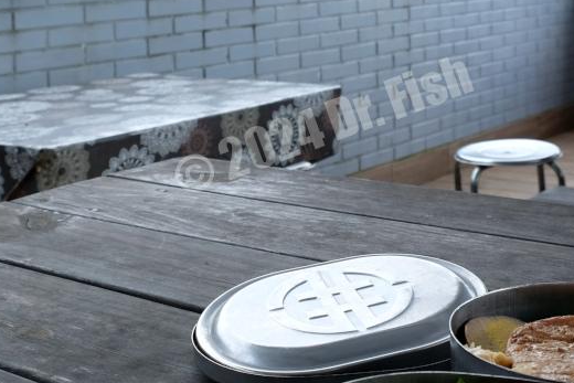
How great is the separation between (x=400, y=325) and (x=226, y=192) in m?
0.66

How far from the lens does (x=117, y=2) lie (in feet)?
11.2

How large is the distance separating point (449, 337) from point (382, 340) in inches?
3.4

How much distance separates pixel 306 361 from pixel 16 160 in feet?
4.48

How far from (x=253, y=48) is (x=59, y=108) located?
5.27ft

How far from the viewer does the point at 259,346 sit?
2.44ft

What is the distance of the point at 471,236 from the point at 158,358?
430mm

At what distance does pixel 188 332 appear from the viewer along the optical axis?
0.86 metres

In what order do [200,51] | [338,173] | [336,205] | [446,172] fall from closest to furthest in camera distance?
[336,205], [200,51], [338,173], [446,172]

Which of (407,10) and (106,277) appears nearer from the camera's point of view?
(106,277)

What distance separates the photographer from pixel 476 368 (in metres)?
0.61

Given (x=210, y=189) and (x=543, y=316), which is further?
(x=210, y=189)

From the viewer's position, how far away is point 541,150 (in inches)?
126

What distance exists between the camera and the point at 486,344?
679mm

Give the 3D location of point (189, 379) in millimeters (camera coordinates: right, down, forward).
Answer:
(-73, 140, 769)

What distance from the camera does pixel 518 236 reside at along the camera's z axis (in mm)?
1097

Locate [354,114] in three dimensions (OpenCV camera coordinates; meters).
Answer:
(0.32, -0.36, 4.67)

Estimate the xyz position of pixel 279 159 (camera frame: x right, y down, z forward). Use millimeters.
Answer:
(-18, -80, 2510)

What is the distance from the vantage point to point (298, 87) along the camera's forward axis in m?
2.71

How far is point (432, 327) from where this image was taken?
29.6 inches

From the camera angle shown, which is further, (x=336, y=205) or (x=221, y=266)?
(x=336, y=205)

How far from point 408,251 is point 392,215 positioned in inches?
6.4

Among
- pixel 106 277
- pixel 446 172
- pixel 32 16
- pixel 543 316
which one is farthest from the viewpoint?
pixel 446 172
